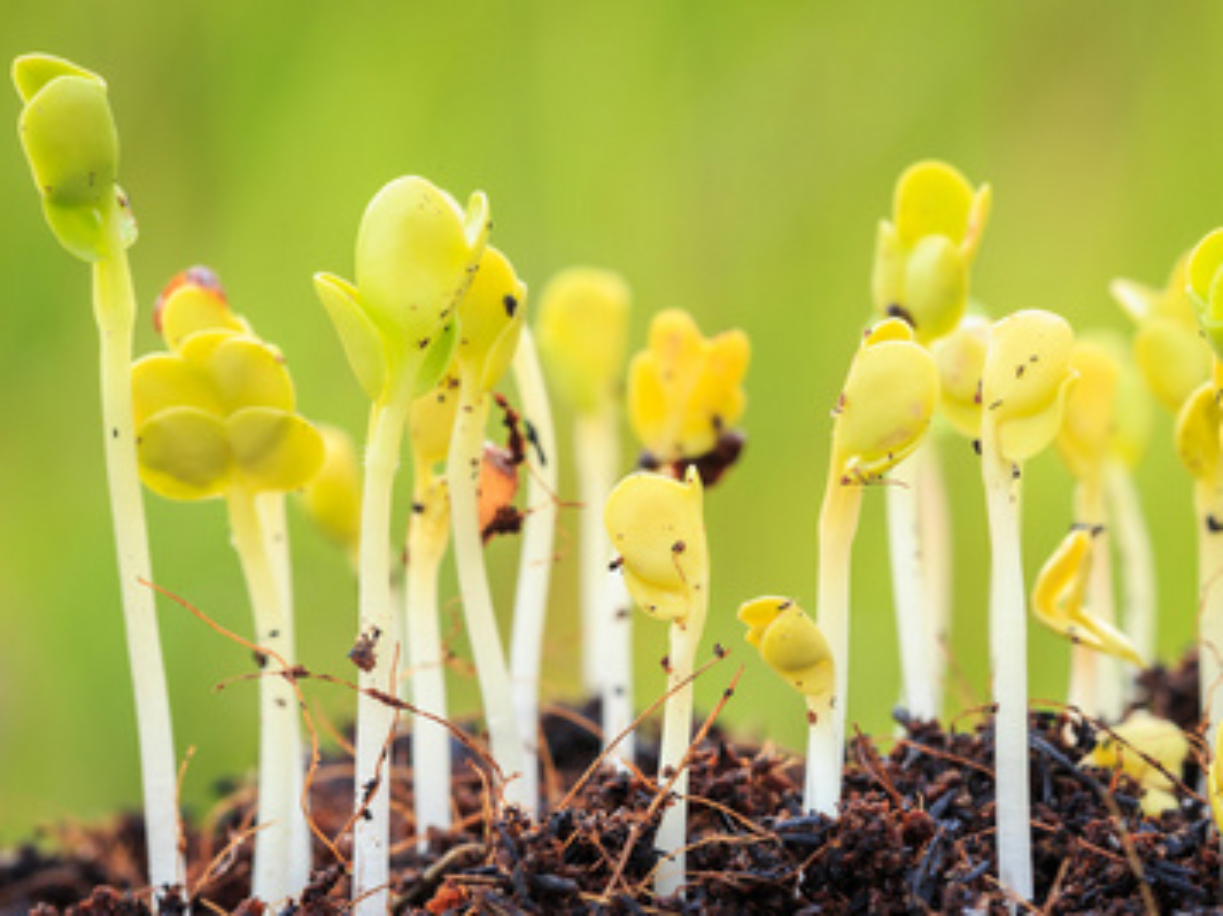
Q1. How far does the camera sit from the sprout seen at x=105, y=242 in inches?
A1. 5.8 inches

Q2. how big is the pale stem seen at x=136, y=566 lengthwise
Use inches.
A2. 1.6 inches

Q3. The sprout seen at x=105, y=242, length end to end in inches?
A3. 1.9 inches

